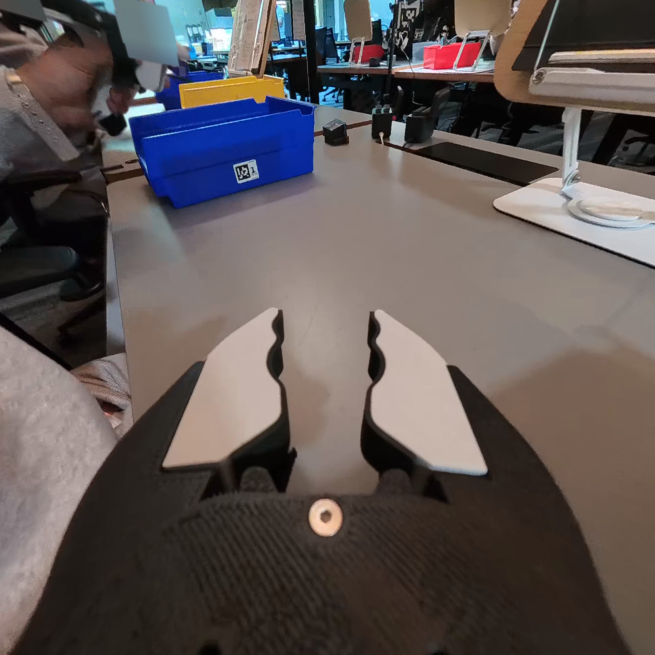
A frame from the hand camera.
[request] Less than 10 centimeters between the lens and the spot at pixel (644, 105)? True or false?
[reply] False.
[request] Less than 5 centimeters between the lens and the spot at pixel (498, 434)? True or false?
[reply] False.
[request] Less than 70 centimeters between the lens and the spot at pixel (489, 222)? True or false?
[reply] True.
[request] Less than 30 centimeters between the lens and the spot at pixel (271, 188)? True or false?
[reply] False.
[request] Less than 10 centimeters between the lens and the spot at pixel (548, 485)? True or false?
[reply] True.
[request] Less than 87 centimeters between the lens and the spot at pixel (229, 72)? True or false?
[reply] False.
